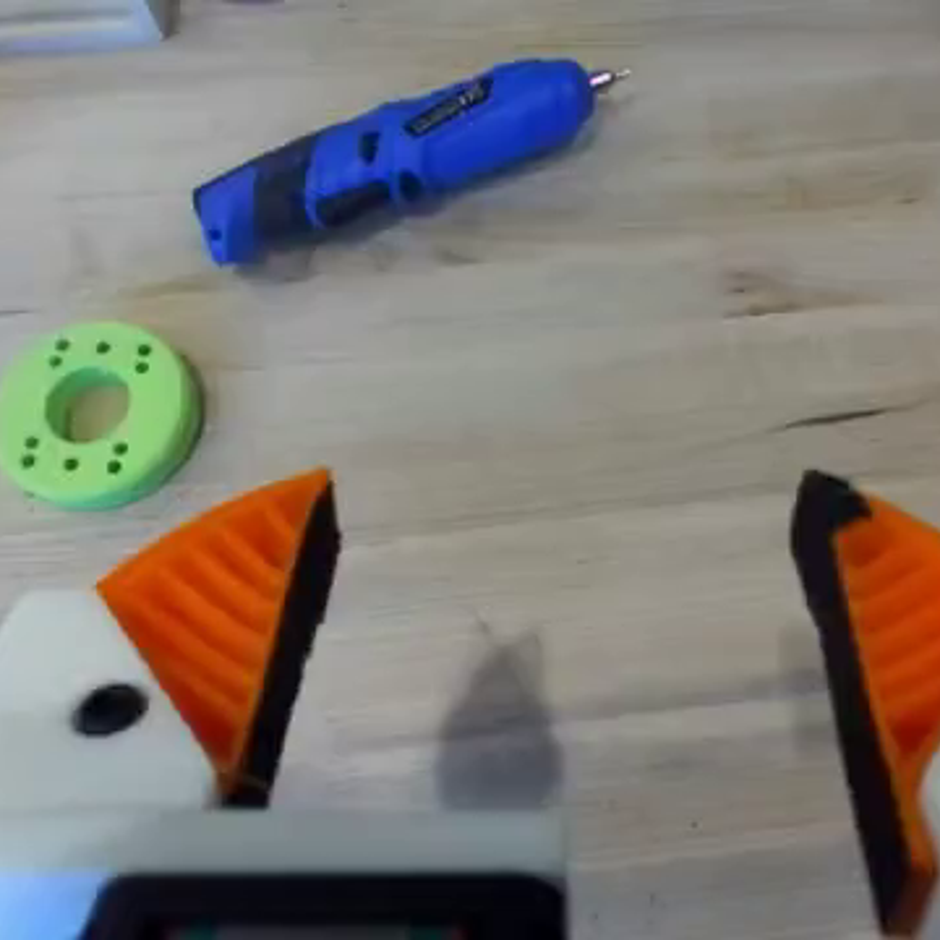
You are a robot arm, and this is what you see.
Jaw opening for the screwdriver at (392, 160) in cm?
4.7
Figure out the length of the screwdriver at (392, 160). Give it in cm.
22.6
